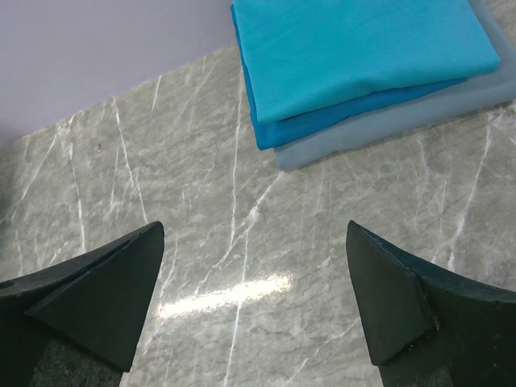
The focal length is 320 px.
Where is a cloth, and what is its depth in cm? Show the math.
Location: (316, 54)
Opposite edges: (246, 62), (473, 14)
Size in pixels = √((473 - 246)² + (62 - 14)²) = 232 px
True size ≈ 22.3 cm
Depth = focal length × true size / size in pixels = 320 × 22.3 / 232 = 30.8 cm
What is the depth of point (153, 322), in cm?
38.9
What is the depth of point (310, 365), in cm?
32.1
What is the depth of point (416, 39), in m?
0.295
